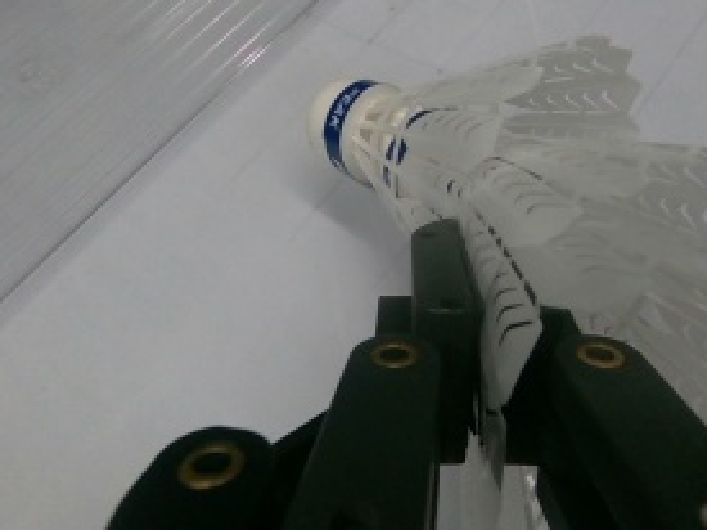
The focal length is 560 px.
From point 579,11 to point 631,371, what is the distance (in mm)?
151

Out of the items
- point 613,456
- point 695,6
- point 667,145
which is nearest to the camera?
point 613,456

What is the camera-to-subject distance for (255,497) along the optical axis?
55 mm

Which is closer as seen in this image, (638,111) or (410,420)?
(410,420)

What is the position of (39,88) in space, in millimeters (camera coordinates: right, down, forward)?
(-114, -65, 218)

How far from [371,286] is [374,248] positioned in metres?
0.01

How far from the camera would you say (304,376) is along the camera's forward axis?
140 mm

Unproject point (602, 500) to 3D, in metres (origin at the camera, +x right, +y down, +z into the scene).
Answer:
(0.027, 0.026, 0.058)

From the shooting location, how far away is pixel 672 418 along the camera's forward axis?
57 mm

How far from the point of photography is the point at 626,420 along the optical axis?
2.26 inches

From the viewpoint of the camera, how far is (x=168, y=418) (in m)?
0.14

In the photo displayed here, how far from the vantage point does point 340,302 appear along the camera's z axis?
0.15 metres

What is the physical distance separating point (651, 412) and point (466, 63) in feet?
0.47

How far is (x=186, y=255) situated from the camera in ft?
0.55

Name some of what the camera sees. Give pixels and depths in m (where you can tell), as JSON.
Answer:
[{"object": "bin", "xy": [34, 101], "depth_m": 0.215}, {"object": "shuttlecock", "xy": [520, 178]}]

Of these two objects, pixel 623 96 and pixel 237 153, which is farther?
pixel 237 153

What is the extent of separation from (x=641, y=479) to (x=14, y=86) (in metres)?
0.25

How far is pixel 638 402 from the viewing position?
0.197 ft
